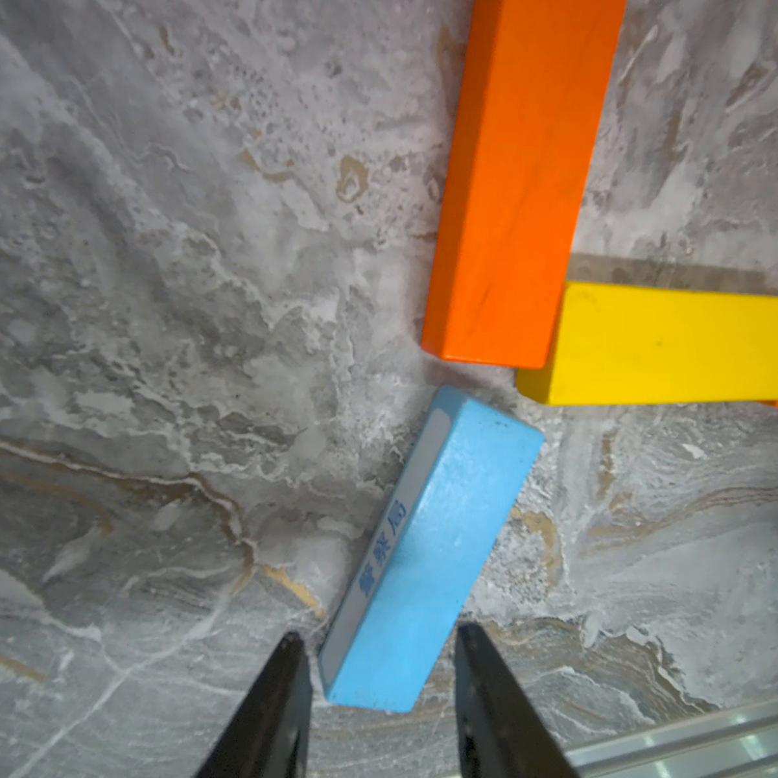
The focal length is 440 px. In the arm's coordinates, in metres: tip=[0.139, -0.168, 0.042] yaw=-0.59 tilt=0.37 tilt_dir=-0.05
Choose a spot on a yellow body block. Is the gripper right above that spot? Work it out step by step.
Yellow body block: pixel (642, 347)
Spot straight below the gripper: (354, 573)
Offset right in the picture ≈ 0.077 m
Offset up in the picture ≈ 0.055 m
Picture right, in the arm's axes = (cos(yaw), sin(yaw)) = (cos(-0.59), sin(-0.59)) = (0.831, -0.556)
Picture up, in the arm's axes = (-sin(yaw), cos(yaw)) = (0.556, 0.831)
Move = offset right * picture right + offset up * picture up = 0.077 * (0.831, -0.556) + 0.055 * (0.556, 0.831) = (0.095, 0.003) m
New position = tip + move = (0.139, -0.168) + (0.095, 0.003) = (0.234, -0.165) m
Length of the move = sqrt(0.095^2 + 0.003^2) = 0.095 m
Lined up (within 0.02 m)? 0.095 >= 0.02, so no
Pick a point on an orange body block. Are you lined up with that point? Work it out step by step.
Orange body block: pixel (542, 47)
Spot straight below the gripper: (354, 573)
Offset right in the picture ≈ 0.039 m
Offset up in the picture ≈ 0.114 m
Picture right, in the arm's axes = (cos(yaw), sin(yaw)) = (cos(-0.59), sin(-0.59)) = (0.831, -0.556)
Picture up, in the arm's axes = (-sin(yaw), cos(yaw)) = (0.556, 0.831)
Move = offset right * picture right + offset up * picture up = 0.039 * (0.831, -0.556) + 0.114 * (0.556, 0.831) = (0.096, 0.073) m
New position = tip + move = (0.139, -0.168) + (0.096, 0.073) = (0.235, -0.095) m
Length of the move = sqrt(0.096^2 + 0.073^2) = 0.121 m
Lined up (within 0.02 m)? 0.121 >= 0.02, so no
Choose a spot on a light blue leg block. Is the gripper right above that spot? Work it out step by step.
Light blue leg block: pixel (473, 455)
Spot straight below the gripper: (354, 573)
Offset right in the picture ≈ 0.029 m
Offset up in the picture ≈ 0.032 m
Picture right, in the arm's axes = (cos(yaw), sin(yaw)) = (cos(-0.59), sin(-0.59)) = (0.831, -0.556)
Picture up, in the arm's axes = (-sin(yaw), cos(yaw)) = (0.556, 0.831)
Move = offset right * picture right + offset up * picture up = 0.029 * (0.831, -0.556) + 0.032 * (0.556, 0.831) = (0.042, 0.010) m
New position = tip + move = (0.139, -0.168) + (0.042, 0.010) = (0.181, -0.158) m
Length of the move = sqrt(0.042^2 + 0.010^2) = 0.043 m
Lined up (within 0.02 m)? 0.043 >= 0.02, so no
